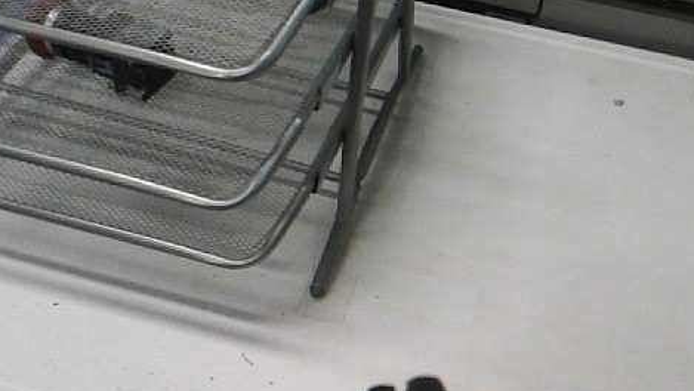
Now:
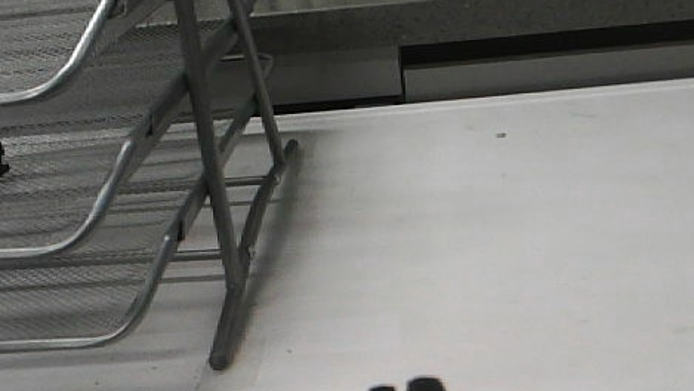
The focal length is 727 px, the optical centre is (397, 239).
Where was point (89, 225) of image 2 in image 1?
[252, 194]
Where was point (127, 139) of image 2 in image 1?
[297, 117]
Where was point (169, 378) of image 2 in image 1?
[274, 291]
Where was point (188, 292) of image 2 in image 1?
hidden
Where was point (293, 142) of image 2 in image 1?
[419, 49]
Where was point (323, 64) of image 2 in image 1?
out of view
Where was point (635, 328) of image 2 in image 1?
[674, 372]
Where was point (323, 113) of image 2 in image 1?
[453, 12]
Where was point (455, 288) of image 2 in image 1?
[530, 275]
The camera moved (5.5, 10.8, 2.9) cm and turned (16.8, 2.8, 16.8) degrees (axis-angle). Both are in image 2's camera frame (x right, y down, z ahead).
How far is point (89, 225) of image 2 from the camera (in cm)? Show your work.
Same point in image 1: (252, 194)
Lens distortion: small
Without the rotation = (252, 194) rotated by (-16.8, -2.8, -16.8) degrees = (234, 460)
Shift in y = 460 - 225 = 235 px
Pixels from centre = 460 - 239 = 221 px
Depth = (focal length * move down - pixels from centre * move ahead) / shift = (727 * 10.8 - 221 * 2.9) / 235 = (7851.6 - 640.9) / 235 = 7210.7 / 235 = 30.7 cm
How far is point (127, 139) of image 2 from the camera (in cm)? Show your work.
Same point in image 1: (297, 117)
Lens distortion: small
Without the rotation = (297, 117) rotated by (-16.8, -2.8, -16.8) degrees = (261, 368)
Shift in y = 368 - 139 = 229 px
Pixels from centre = 368 - 239 = 129 px
Depth = (focal length * move down - pixels from centre * move ahead) / shift = (727 * 10.8 - 129 * 2.9) / 229 = (7851.6 - 374.1) / 229 = 7477.5 / 229 = 32.7 cm
